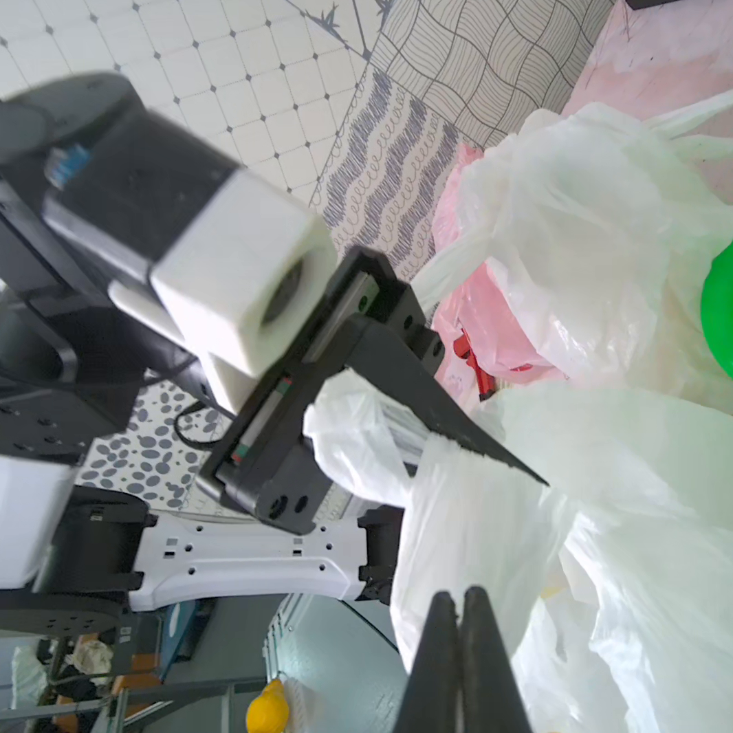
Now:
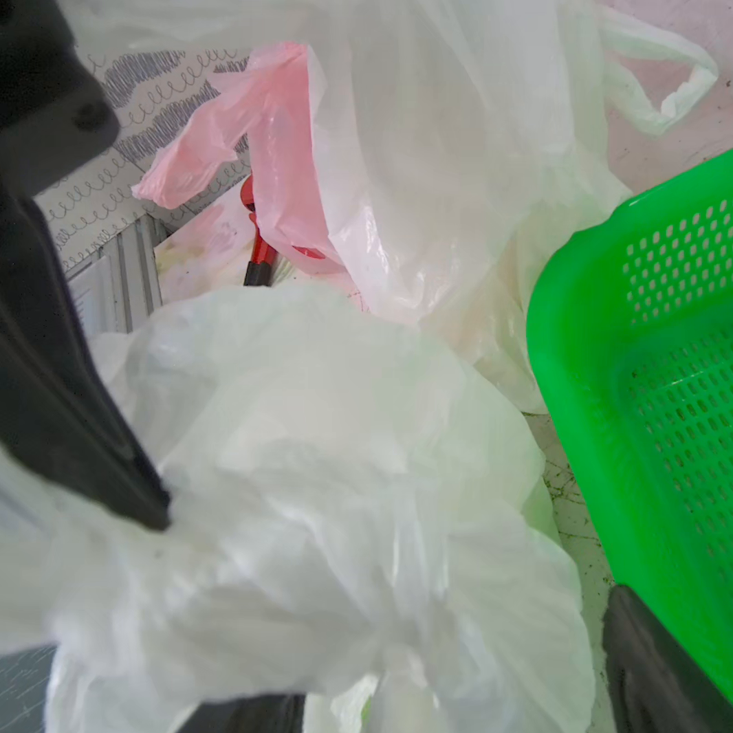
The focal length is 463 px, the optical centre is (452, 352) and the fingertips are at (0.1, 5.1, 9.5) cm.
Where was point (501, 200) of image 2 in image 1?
[643, 275]
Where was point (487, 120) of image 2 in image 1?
[611, 235]
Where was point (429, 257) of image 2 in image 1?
[611, 333]
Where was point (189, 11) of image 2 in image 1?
[436, 283]
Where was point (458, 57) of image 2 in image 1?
[577, 214]
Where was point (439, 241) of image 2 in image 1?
[613, 320]
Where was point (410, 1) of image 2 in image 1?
[538, 204]
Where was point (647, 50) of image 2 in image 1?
[704, 117]
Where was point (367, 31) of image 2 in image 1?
[521, 233]
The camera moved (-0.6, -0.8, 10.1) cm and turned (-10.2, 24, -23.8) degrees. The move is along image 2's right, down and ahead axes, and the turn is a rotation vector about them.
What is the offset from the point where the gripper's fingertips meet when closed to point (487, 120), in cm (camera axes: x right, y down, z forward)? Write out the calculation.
In image 1: (611, 235)
Lens distortion: small
With the camera's turn undone = (611, 235) rotated by (10.2, -24, 23.8) degrees = (468, 191)
Disparity in y = 191 − 120 = 71 px
Pixels from centre = 191 − 352 = -161 px
Depth = (focal length × move down − pixels from centre × move ahead) ÷ disparity = (463 × (-0.8) − (-161) × 10.1) ÷ 71 = (-370.4 − (-1626.1)) ÷ 71 = 1255.7 ÷ 71 = 17.7 cm
Right of the camera ≈ 1.4 cm
Down from the camera ≈ -8.3 cm
From the fingertips = (right, down, depth) − fingertips = (1.4, -8.3, 17.7) − (0.1, 5.1, 9.5) = (1.3, -13.4, 8.2) cm
Between the fingers? no
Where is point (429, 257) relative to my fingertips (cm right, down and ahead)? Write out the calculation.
In image 1: (611, 333)
Lens distortion: small, but non-square pixels can throw off triangulation
Depth ≈ 22.2 cm
Right of the camera ≈ -1.1 cm
Down from the camera ≈ -4.3 cm
From the fingertips = (right, down, depth) − fingertips = (-1.1, -4.3, 22.2) − (0.1, 5.1, 9.5) = (-1.2, -9.4, 12.7) cm
Between the fingers? no
